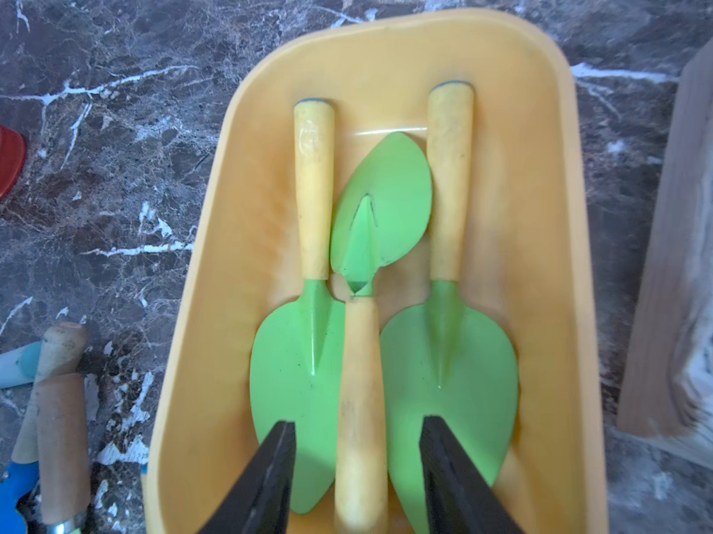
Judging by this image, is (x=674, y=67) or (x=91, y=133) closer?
(x=674, y=67)

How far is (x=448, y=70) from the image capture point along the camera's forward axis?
0.164 meters

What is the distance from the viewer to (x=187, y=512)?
0.127 meters

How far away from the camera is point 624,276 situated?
0.525ft

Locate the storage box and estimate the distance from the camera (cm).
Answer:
[213,259], 15.0 cm

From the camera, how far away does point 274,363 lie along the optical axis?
0.178 meters

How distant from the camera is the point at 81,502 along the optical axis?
18.5 cm

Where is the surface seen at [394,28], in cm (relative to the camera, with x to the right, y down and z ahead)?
(1.9, -11.2, 15.1)

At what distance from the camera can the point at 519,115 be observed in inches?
6.04

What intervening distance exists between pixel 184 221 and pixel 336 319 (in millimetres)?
150

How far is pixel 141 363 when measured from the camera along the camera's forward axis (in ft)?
0.700

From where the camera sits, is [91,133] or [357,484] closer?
[357,484]

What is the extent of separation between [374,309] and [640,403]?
4.86 inches

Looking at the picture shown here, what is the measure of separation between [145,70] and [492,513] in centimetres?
40.4

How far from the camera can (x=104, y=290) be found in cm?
23.8

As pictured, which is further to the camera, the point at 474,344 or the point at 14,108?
the point at 14,108

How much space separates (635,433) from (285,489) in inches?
5.92

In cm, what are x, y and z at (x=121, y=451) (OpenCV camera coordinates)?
(-16.0, 11.8, 20.0)
